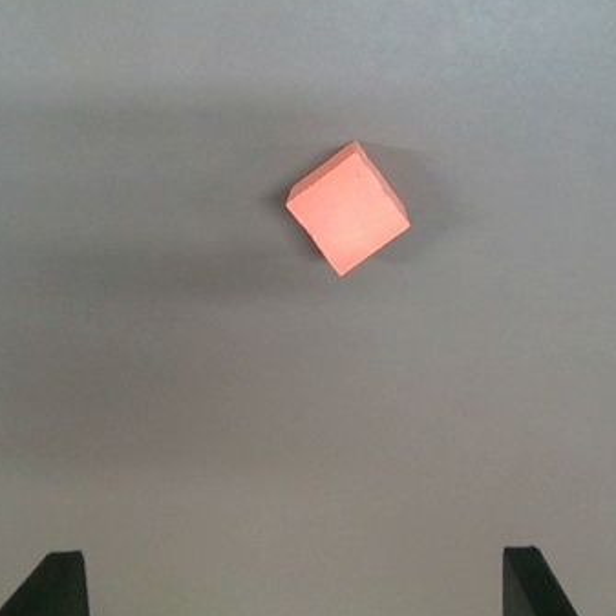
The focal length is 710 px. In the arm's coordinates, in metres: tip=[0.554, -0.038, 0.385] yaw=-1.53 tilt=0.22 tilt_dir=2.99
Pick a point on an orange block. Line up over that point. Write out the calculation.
Orange block: pixel (344, 203)
Going straight down, the gripper lands at: (342, 227)
Error right in the image ≈ 0.002 m
Error up in the image ≈ 0.016 m
Image right, in the arm's axes = (cos(yaw), sin(yaw)) = (cos(-1.53), sin(-1.53)) = (0.041, -0.999)
Image up, in the arm's axes = (-sin(yaw), cos(yaw)) = (0.999, 0.041)
Move = error right × image right + error up × image up = 0.002 × (0.041, -0.999) + 0.016 × (0.999, 0.041) = (0.016, -0.001) m
Target = tip + move = (0.554, -0.038) + (0.016, -0.001) = (0.570, -0.039) m
Distance to move = √(0.016² + (-0.001)²) = 0.016 m
Lined up to begin with (within 0.02 m)? 0.016 < 0.02, so yes
